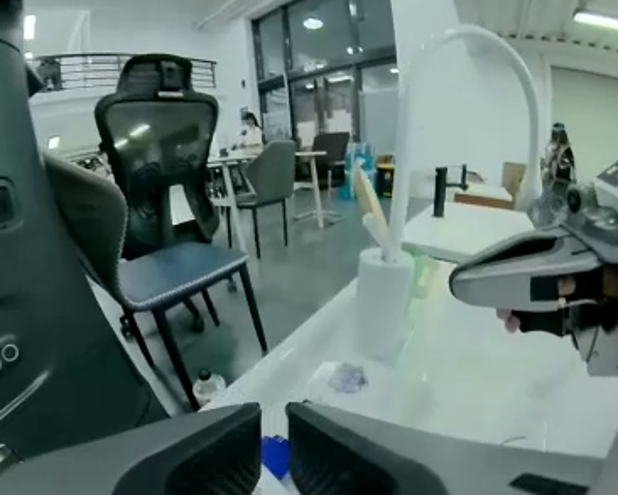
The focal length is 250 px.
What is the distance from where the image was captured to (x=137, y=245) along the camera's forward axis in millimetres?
893

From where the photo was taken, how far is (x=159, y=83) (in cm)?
75.6

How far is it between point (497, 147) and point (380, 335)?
429.9 centimetres

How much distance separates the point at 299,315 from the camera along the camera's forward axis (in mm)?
1230

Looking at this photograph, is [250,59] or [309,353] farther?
[250,59]

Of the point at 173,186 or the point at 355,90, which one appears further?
the point at 355,90

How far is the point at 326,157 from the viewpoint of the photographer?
2.670 meters

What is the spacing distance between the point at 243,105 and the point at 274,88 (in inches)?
31.32

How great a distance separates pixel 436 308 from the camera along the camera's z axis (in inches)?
13.48

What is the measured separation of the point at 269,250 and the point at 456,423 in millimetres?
1927

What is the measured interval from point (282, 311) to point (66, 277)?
1.059 m

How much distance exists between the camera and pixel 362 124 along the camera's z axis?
15.626 feet

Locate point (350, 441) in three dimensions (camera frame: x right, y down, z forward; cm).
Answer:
(1.4, 5.8, 6.4)

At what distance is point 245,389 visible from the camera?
7.89 inches

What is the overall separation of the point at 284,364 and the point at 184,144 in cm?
98.7

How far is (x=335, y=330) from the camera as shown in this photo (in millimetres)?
291

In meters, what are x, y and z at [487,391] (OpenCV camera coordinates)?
(0.183, 0.136, 0.208)

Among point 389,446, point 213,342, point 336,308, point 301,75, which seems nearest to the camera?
point 389,446

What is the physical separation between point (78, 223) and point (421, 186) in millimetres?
4427

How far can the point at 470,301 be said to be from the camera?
0.568ft

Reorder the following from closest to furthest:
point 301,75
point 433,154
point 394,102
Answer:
1. point 433,154
2. point 394,102
3. point 301,75

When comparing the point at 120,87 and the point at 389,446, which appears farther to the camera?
the point at 120,87

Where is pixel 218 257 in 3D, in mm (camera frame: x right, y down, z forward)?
(-275, 28, 744)
